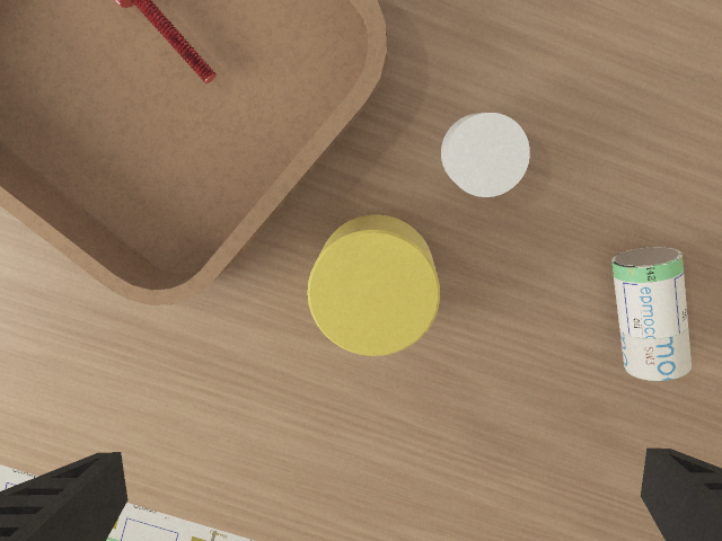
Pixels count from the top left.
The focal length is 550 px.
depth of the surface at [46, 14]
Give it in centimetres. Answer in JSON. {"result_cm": 21.5}
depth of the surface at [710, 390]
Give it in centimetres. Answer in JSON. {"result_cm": 24.5}
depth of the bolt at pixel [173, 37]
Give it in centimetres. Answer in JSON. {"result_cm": 20.6}
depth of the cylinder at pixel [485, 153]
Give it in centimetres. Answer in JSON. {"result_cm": 20.0}
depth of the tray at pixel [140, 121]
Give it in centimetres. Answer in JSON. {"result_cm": 22.4}
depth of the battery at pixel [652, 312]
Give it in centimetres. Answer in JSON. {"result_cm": 21.1}
